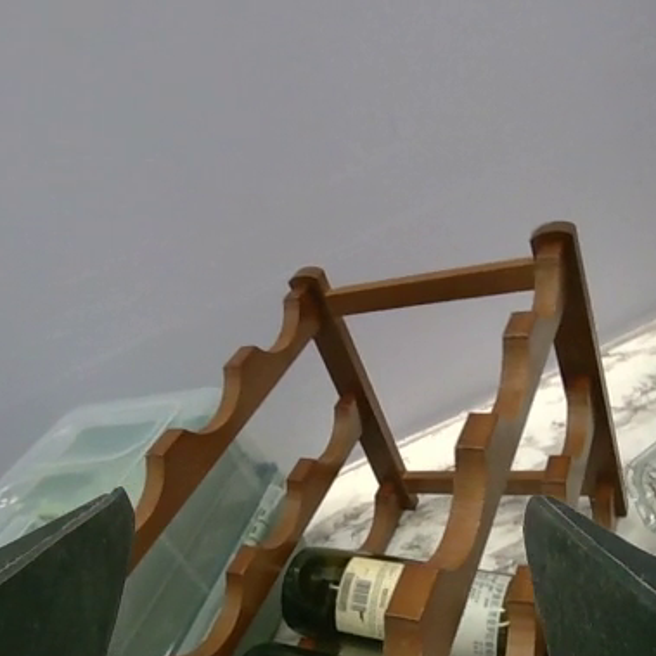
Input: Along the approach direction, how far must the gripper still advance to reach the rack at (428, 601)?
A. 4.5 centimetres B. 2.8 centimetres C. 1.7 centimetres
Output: B
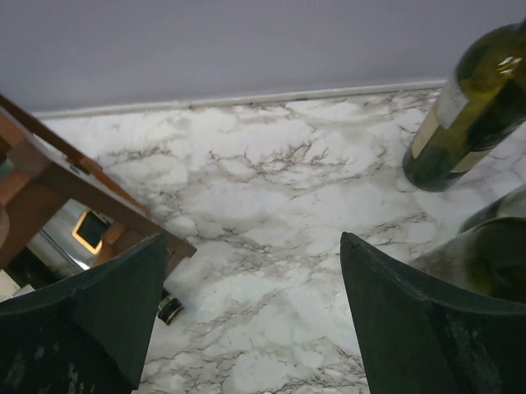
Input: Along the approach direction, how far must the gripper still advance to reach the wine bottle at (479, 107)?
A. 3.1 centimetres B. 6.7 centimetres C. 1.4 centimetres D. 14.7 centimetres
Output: D
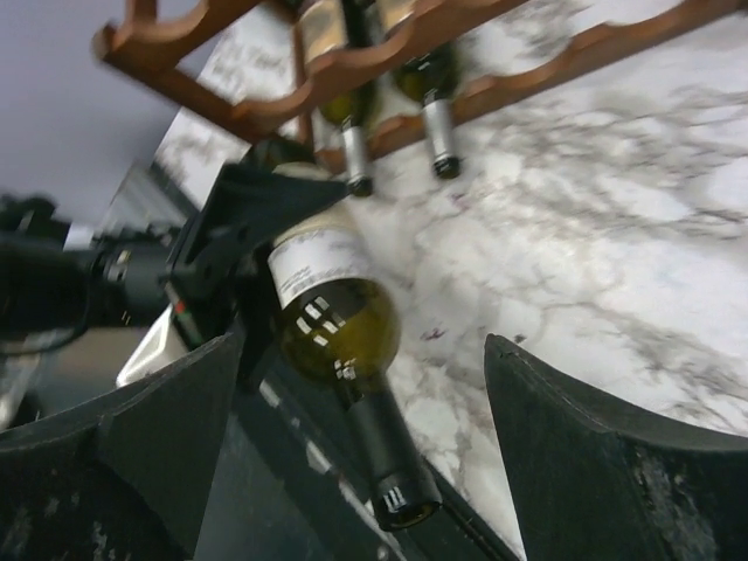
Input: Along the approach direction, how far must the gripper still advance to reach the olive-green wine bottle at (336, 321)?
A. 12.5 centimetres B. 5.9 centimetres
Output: B
